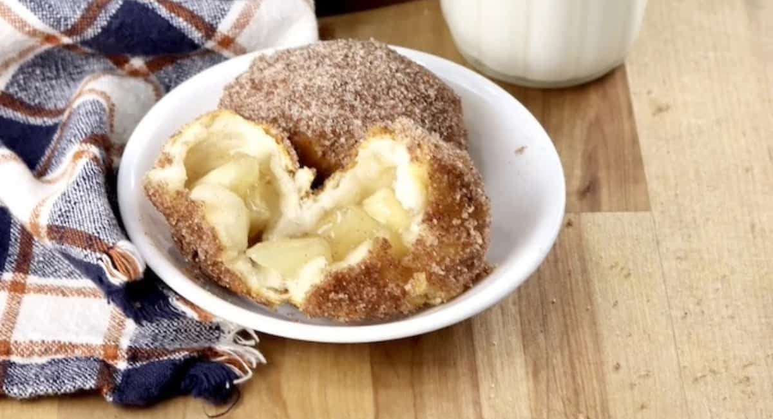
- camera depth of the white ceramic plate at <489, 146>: 65.8 cm.
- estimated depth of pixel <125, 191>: 61.7 cm.
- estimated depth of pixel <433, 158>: 57.3 cm.
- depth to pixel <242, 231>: 58.4 cm.
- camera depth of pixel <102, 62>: 70.2 cm.
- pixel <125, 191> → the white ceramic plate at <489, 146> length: 14.6 cm.
